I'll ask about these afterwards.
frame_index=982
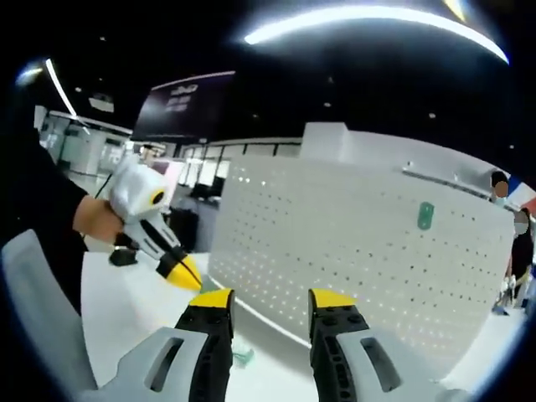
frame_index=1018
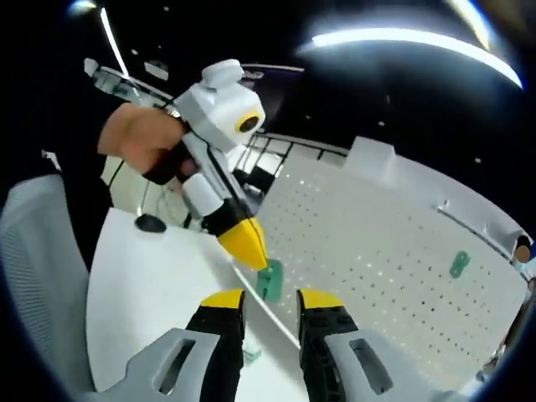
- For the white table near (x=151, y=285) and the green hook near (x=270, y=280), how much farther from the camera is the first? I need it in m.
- ~0.108 m.
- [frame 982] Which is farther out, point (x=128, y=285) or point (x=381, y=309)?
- Point (x=128, y=285).
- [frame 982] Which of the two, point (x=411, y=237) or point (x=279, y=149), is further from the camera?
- Point (x=279, y=149).
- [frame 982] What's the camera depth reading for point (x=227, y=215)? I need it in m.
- ~0.457 m.
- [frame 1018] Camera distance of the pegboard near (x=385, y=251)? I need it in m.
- ~0.251 m.
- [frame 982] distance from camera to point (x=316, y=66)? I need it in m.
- ~1.716 m.
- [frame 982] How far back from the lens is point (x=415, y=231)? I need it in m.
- ~0.209 m.
